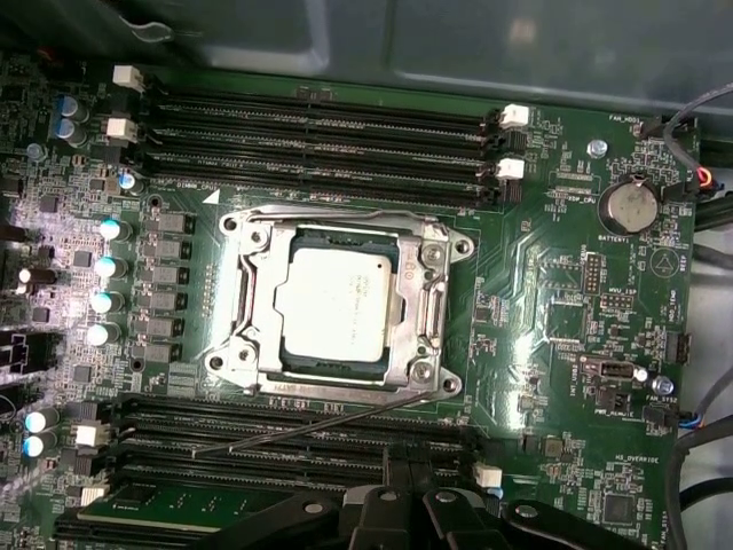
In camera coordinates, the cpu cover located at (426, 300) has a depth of 17.7 cm.
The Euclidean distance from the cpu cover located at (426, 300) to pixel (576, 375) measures 7.0 cm.
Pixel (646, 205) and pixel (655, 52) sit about 5.8 cm from each other.
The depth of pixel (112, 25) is 16.4 cm.
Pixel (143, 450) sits 17.6 cm from the camera.
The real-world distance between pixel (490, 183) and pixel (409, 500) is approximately 12.2 cm.
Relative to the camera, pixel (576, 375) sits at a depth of 18.4 cm.
